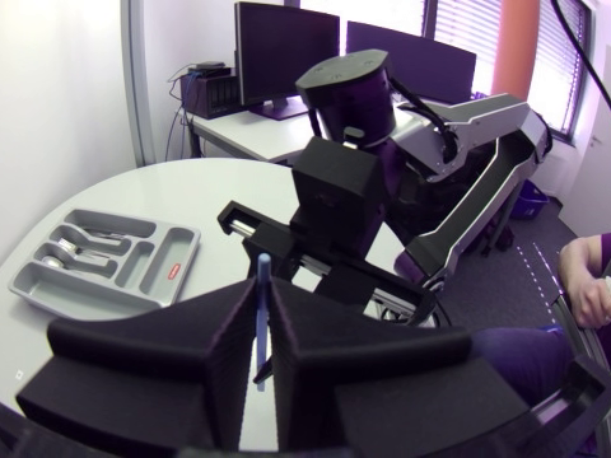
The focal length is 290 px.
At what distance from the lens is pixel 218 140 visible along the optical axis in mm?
1113

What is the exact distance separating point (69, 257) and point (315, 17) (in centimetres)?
138.0

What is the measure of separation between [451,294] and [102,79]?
195.8 cm

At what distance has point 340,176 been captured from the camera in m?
0.14

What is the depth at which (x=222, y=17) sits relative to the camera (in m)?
1.61

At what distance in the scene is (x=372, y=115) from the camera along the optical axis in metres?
0.18

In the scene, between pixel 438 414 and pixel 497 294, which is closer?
pixel 438 414

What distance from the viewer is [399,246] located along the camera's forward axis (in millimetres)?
656

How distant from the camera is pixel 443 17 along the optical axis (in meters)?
1.70

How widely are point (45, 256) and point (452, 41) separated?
279.4 centimetres

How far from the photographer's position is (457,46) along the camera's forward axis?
182.0 cm

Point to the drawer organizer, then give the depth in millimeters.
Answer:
[166,248], 540 millimeters

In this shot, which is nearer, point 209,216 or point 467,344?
point 467,344

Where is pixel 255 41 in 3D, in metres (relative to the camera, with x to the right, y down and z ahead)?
(-0.183, -0.755, 0.973)

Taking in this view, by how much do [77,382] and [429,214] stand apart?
1.20 metres

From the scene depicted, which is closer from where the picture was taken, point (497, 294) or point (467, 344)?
point (467, 344)

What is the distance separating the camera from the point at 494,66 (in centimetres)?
172.5

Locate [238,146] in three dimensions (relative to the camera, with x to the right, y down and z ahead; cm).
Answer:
(-24.5, -30.5, 102.1)
